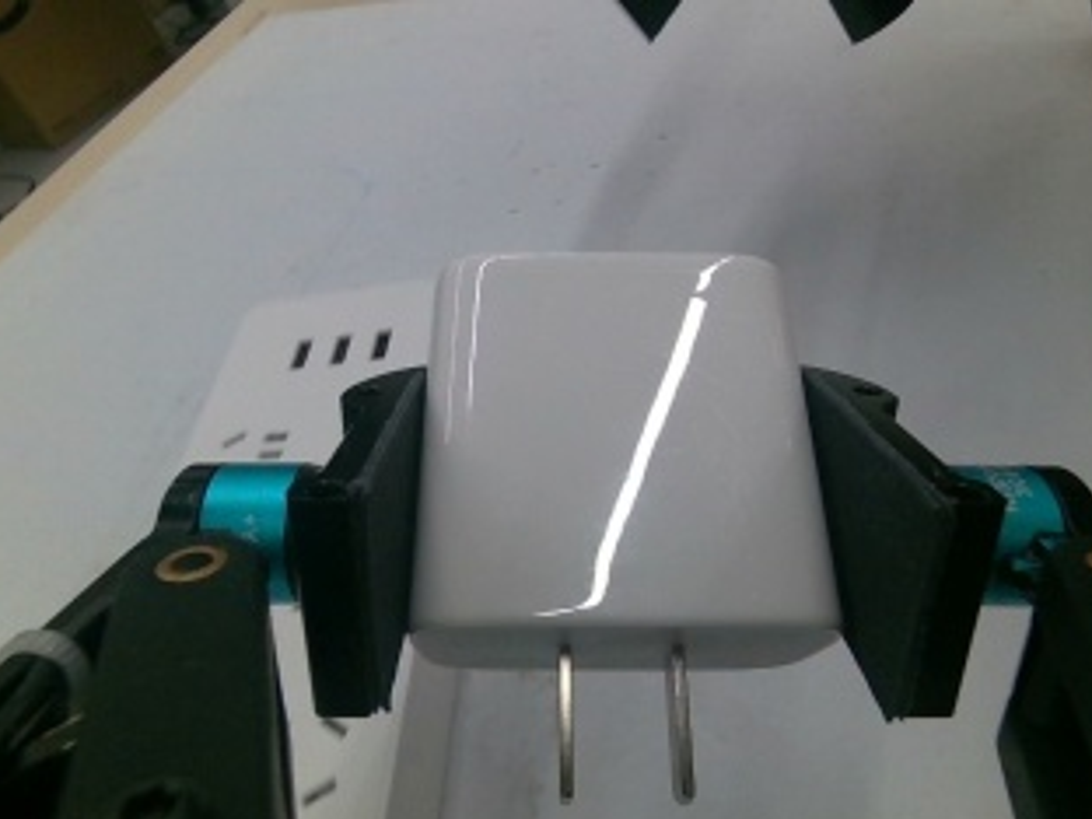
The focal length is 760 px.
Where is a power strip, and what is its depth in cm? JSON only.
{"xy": [316, 341], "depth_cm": 25.1}
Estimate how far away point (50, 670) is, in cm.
6.7
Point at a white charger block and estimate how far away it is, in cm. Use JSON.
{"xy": [621, 526], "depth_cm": 8.9}
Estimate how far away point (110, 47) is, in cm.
225.2
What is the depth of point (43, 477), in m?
0.284
